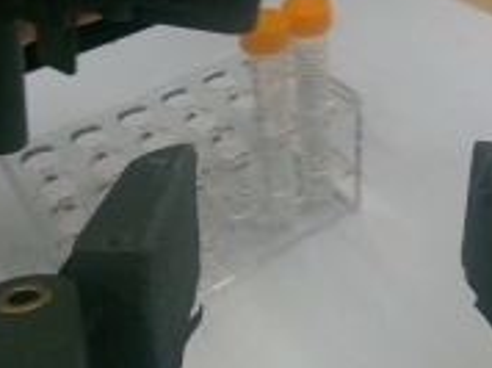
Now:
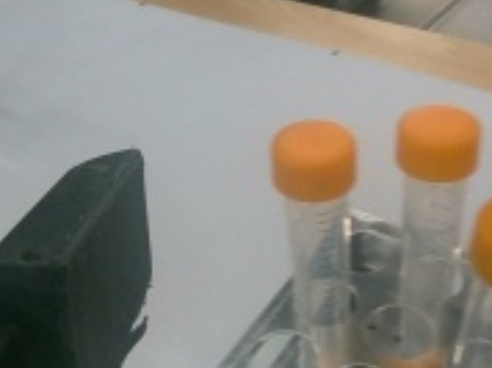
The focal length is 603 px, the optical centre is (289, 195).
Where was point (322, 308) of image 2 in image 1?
out of view
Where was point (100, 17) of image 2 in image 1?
[460, 34]
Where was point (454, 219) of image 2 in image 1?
out of view
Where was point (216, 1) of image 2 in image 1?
out of view
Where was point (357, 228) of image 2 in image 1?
out of view
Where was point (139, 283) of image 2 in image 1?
on the gripper
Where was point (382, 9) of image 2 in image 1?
out of view
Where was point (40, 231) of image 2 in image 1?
on the gripper
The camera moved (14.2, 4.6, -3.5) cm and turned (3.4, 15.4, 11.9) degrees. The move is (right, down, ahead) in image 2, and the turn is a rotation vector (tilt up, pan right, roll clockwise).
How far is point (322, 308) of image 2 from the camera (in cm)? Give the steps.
Same point in image 1: out of view, so can't triangulate
Depth by eye: about 16.9 cm
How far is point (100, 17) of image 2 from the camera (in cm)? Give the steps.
Same point in image 1: (460, 34)
Lens distortion: small
With the camera's turn undone = (460, 34) rotated by (-3.4, -15.4, -11.9) degrees = (262, 62)
Disparity in x = 262 - 100 = 162 px
Pixels from centre = 262 - 289 = -27 px
Depth = (focal length * move right - pixels from centre * move ahead) / disparity = (603 * 14.2 - (-27) * (-3.5)) / 162 = (8562.6 - 94.5) / 162 = 8468.1 / 162 = 52.3 cm
